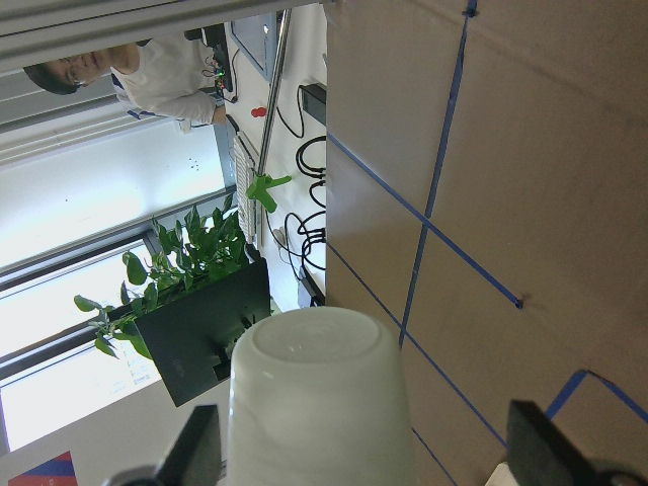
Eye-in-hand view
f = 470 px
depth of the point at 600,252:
15.7 in
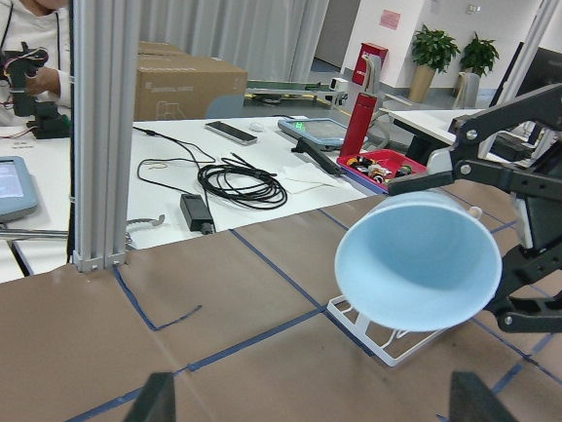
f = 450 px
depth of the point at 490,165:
11.1 in
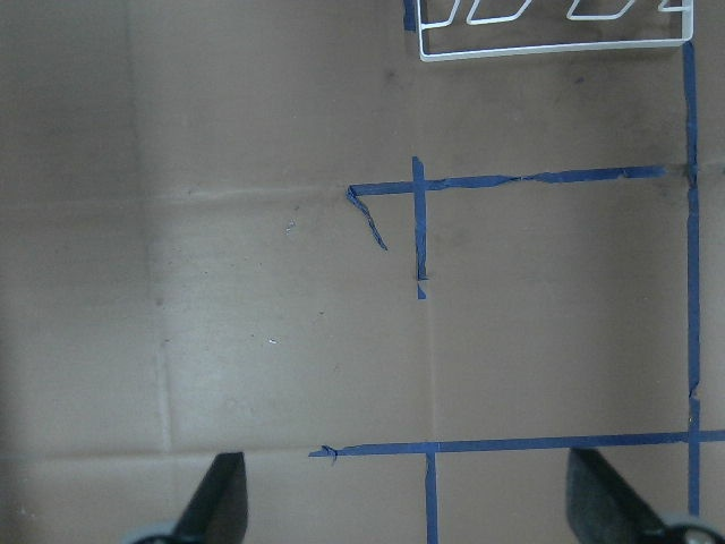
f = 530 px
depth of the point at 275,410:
19.3 in
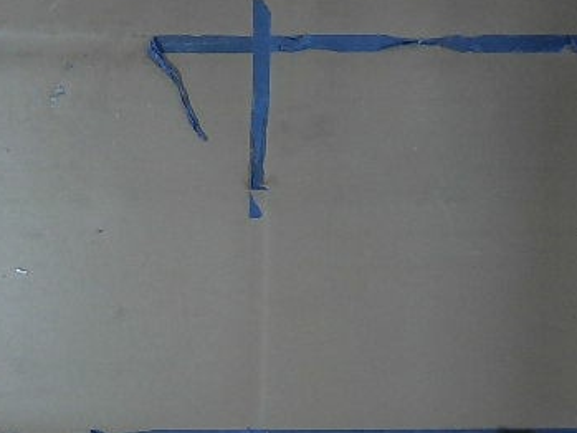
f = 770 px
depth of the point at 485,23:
17.8 in
